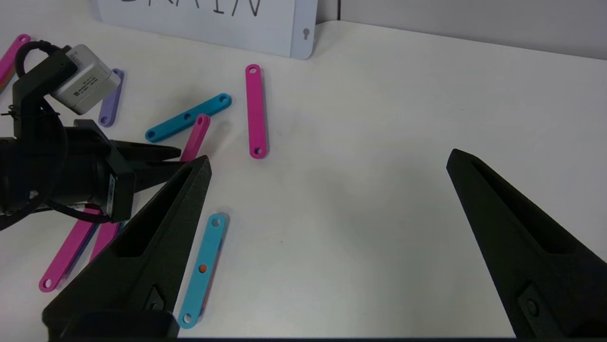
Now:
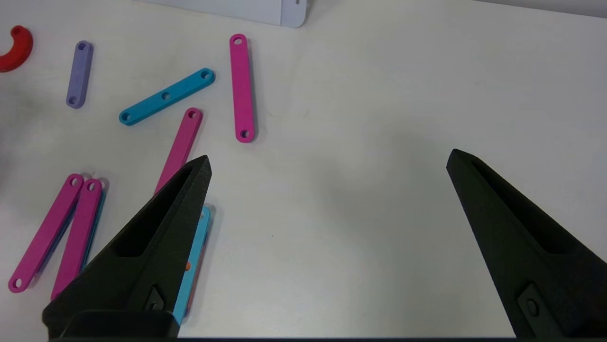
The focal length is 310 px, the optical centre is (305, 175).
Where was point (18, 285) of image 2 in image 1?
[47, 285]
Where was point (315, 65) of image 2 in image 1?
[320, 91]
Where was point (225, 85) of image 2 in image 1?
[241, 108]
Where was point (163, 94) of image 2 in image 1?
[185, 115]
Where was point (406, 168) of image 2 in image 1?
[402, 183]
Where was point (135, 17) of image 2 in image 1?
[162, 49]
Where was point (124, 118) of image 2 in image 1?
[149, 136]
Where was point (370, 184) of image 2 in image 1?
[369, 196]
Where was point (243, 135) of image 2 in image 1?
[256, 151]
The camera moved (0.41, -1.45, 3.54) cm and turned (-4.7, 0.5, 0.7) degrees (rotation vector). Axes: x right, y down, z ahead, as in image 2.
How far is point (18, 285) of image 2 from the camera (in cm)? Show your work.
Same point in image 1: (47, 285)
Lens distortion: small
Without the rotation = (47, 285) rotated by (4.7, -0.5, -0.7) degrees = (50, 261)
Disparity in x = 50 - 18 = 32 px
Pixels from centre = 50 - 305 = -255 px
Depth = (focal length · move right - pixels from centre · move ahead) / disparity = (310 · 0.41 - (-255) · 3.54) / 32 = (127.1 - (-902.7)) / 32 = 1029.8 / 32 = 32.2 cm
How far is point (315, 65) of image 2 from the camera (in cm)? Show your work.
Same point in image 1: (320, 91)
Lens distortion: small
Without the rotation = (320, 91) rotated by (4.7, -0.5, -0.7) degrees = (316, 63)
Disparity in y = 63 - 65 = -2 px, too small to triangulate
Estimated depth ≈ 34.6 cm
